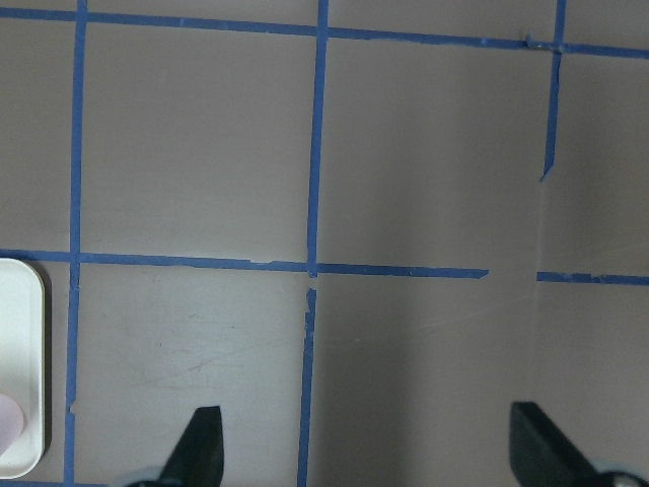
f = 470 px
From where this photo was taken, how far away is the point at column 434, row 144?
A. 191.1 cm
B. 49.1 cm
C. 96.8 cm
D. 377.2 cm
Answer:
B
I'd like the distance from the camera to the point at column 131, row 445.
A. 23.5 cm
B. 5.4 cm
C. 11.2 cm
D. 49.2 cm
Answer:
D
How far from the camera would you say the point at column 473, row 46 is?
A. 30.9 cm
B. 48.7 cm
Answer:
B
What is the depth value of the point at column 146, row 208?
A. 23.4 cm
B. 48.2 cm
C. 11.4 cm
D. 99.2 cm
Answer:
B
From the camera, how far is the point at column 362, row 221?
A. 49.1 cm
B. 70.8 cm
C. 34.1 cm
Answer:
A
How far off is the point at column 480, row 472 from whoever took this picture?
A. 12.6 cm
B. 50.8 cm
C. 25.3 cm
Answer:
B
How far off is the point at column 327, row 198 from whoever took this picture?
A. 100.5 cm
B. 23.8 cm
C. 48.9 cm
Answer:
C
